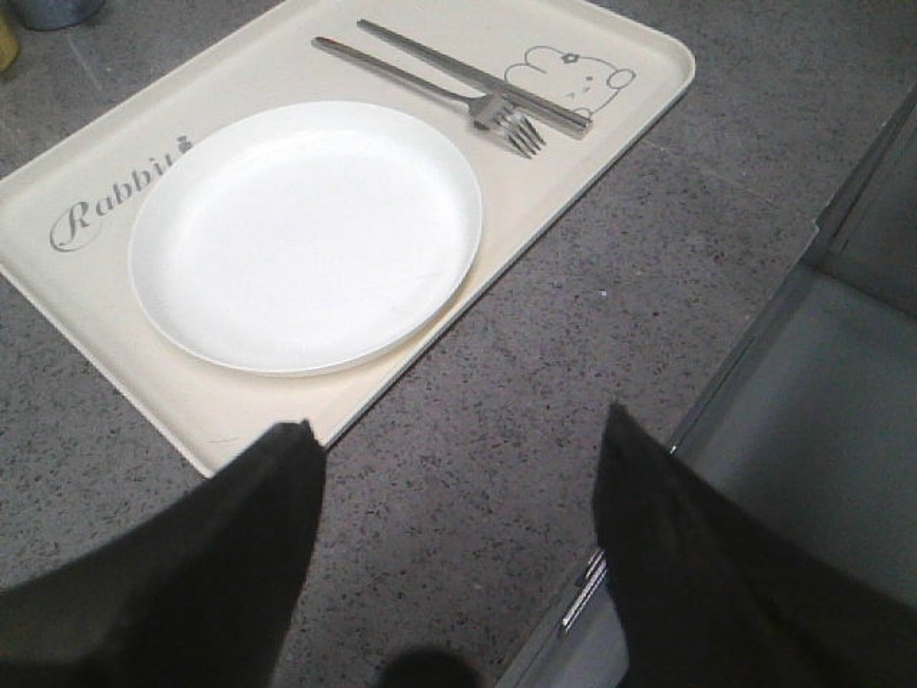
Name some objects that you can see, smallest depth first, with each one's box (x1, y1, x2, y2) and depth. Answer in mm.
white plate: [129, 102, 481, 376]; 384 mm
beige tray: [0, 0, 693, 474]; 407 mm
silver fork: [312, 37, 544, 158]; 424 mm
yellow object: [0, 13, 20, 72]; 488 mm

